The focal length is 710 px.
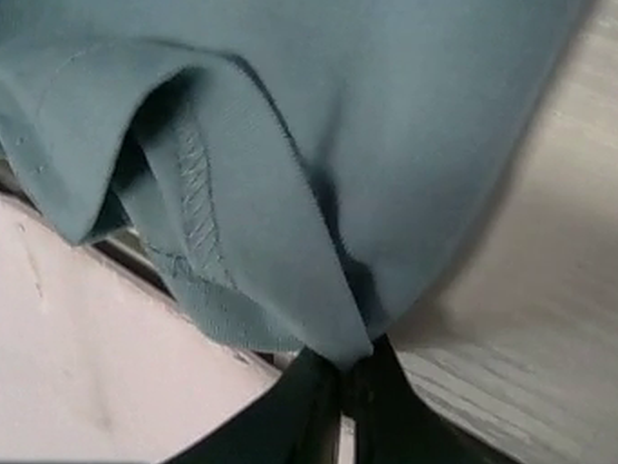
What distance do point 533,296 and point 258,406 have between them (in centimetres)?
5.1

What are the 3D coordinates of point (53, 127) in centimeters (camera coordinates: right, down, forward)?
(-4.5, -1.9, 13.3)

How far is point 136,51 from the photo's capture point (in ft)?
0.412

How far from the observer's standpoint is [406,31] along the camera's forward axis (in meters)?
0.102

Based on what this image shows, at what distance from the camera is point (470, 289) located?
12.5cm

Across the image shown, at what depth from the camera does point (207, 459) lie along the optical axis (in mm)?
79

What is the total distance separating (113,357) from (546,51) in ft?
0.528

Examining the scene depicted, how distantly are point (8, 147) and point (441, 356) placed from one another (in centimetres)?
9.6

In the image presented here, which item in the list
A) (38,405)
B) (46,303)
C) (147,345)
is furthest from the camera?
(38,405)

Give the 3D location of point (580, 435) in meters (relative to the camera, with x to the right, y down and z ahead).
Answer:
(0.050, 0.038, 0.126)

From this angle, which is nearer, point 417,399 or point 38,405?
point 417,399

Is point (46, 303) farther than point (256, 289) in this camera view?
Yes

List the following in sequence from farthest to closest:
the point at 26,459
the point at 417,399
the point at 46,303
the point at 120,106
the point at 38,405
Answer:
the point at 26,459, the point at 38,405, the point at 46,303, the point at 120,106, the point at 417,399

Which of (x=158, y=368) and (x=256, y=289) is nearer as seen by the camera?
(x=256, y=289)

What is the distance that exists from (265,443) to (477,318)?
57mm

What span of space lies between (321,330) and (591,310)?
0.047m

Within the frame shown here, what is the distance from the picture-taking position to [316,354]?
124 millimetres

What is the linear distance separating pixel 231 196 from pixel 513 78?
0.183 feet

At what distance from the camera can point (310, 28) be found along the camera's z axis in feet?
0.368

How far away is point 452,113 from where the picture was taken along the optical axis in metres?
0.104

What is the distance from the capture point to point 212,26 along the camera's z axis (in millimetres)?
122

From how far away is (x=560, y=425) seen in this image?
12.7cm

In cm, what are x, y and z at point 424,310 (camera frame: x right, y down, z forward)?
(2.2, 1.5, 13.4)
